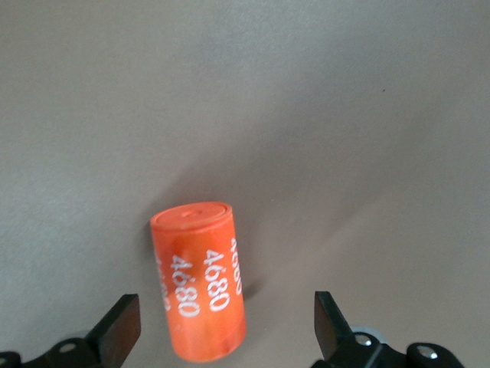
Can you tell how far the orange cylinder near (201, 280) is from the camera? Round it. Answer in a sentence.
The depth of the orange cylinder near (201, 280) is 16 cm.
Say whether the orange cylinder near (201, 280) is left of the gripper. Return a boolean.
true
